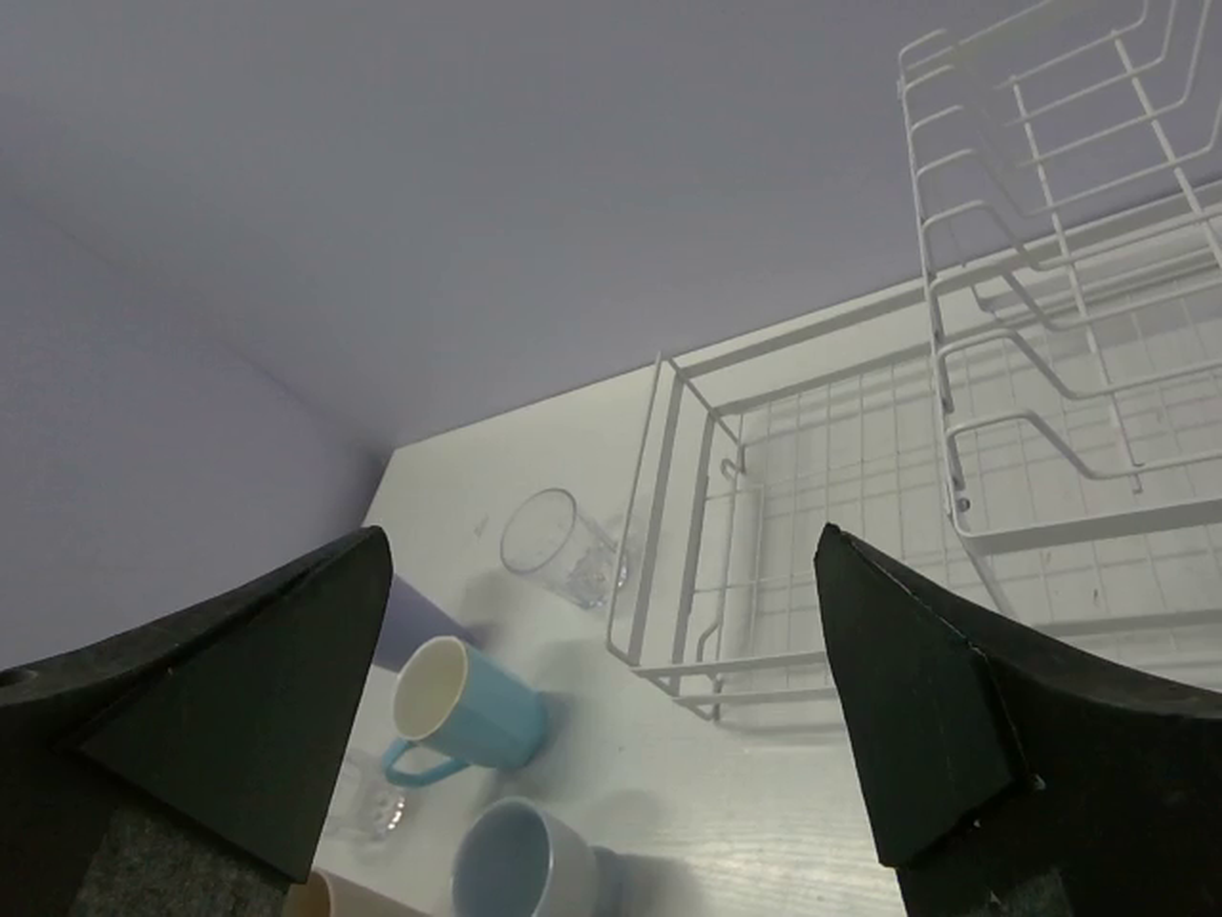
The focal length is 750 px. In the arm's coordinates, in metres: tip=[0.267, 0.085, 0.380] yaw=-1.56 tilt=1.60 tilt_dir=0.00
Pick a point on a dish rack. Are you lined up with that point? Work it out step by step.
Dish rack: at (948, 457)
Spot straight below the gripper: (1043, 897)
Gap right in the picture ≈ 0.053 m (as if seen from straight overhead; perspective puts the point's pixel left of the landing spot)
Gap up in the picture ≈ 0.095 m
Picture right, in the arm's axes = (cos(yaw), sin(yaw)) = (cos(-1.56), sin(-1.56)) = (0.011, -1.000)
Picture up, in the arm's axes = (-sin(yaw), cos(yaw)) = (1.000, 0.011)
Move = gap right · picture right + gap up · picture up = 0.053 · (0.011, -1.000) + 0.095 · (1.000, 0.011) = (0.096, -0.052) m
New position = tip + move = (0.267, 0.085) + (0.096, -0.052) = (0.363, 0.033) m
Distance to move = √(0.096² + (-0.052)²) = 0.109 m
Lined up (within 0.02 m)? 0.109 ≥ 0.02, so no
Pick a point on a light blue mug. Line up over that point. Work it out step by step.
Light blue mug: at (455, 705)
Spot straight below the gripper: (1043, 897)
Gap right in the picture ≈ -0.335 m
Gap up in the picture ≈ 0.140 m
Picture right, in the arm's axes = (cos(yaw), sin(yaw)) = (cos(-1.56), sin(-1.56)) = (0.011, -1.000)
Picture up, in the arm's axes = (-sin(yaw), cos(yaw)) = (1.000, 0.011)
Move = gap right · picture right + gap up · picture up = -0.335 · (0.011, -1.000) + 0.140 · (1.000, 0.011) = (0.136, 0.337) m
New position = tip + move = (0.267, 0.085) + (0.136, 0.337) = (0.403, 0.422) m
Distance to move = √(0.136² + 0.337²) = 0.363 m
Lined up already (within 0.02 m)? 0.363 ≥ 0.02, so no
